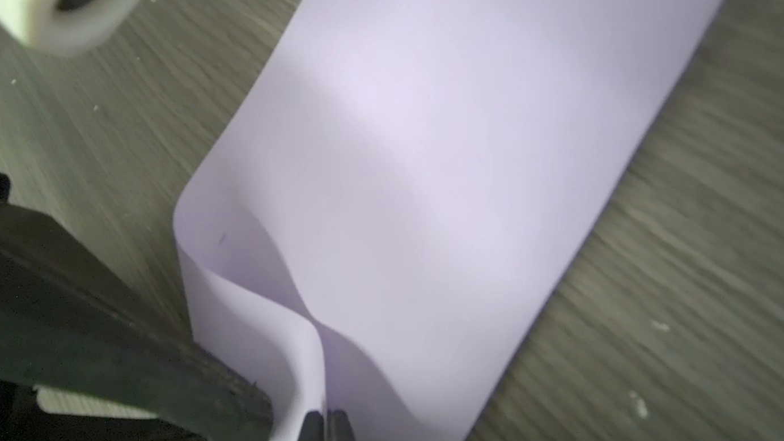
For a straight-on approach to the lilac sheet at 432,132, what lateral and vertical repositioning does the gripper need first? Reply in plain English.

Adjust 25 millimetres right and 61 millimetres up.

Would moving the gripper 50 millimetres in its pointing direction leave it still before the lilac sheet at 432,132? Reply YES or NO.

NO

